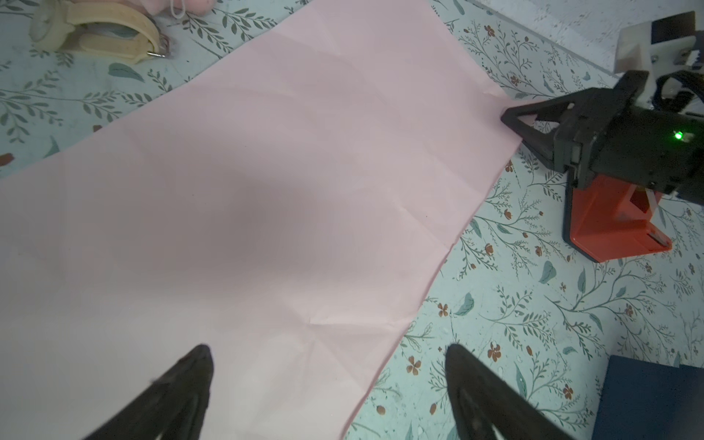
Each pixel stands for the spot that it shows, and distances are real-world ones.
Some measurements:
| est. distance point (138, 123) to point (317, 396) | 230 millimeters |
| point (161, 348) to point (261, 119) straight line | 174 millimeters |
| camera depth of point (261, 119) | 213 millimeters |
| point (61, 68) to point (117, 295) dist | 156 millimeters |
| point (61, 68) depth (from camera) | 173 millimeters |
| depth to point (267, 249) | 191 millimeters |
